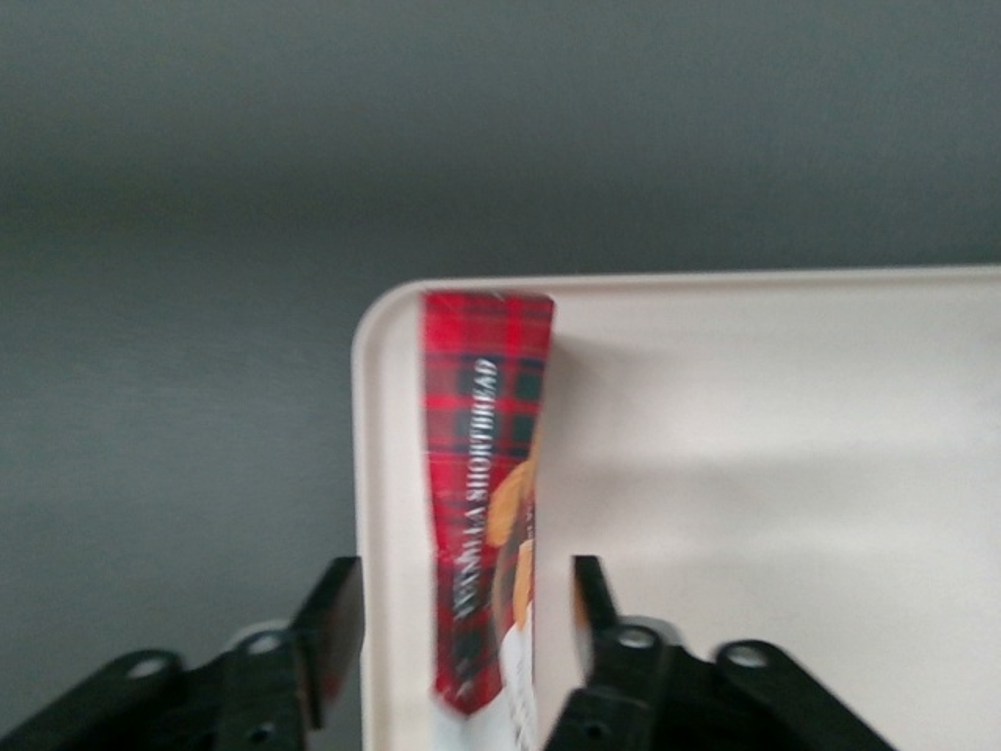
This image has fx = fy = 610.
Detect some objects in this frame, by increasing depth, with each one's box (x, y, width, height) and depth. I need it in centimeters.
1. red plaid shortbread packet: [424, 291, 130, 458], 14.9 cm
2. white plastic tray: [353, 268, 648, 483], 28.5 cm

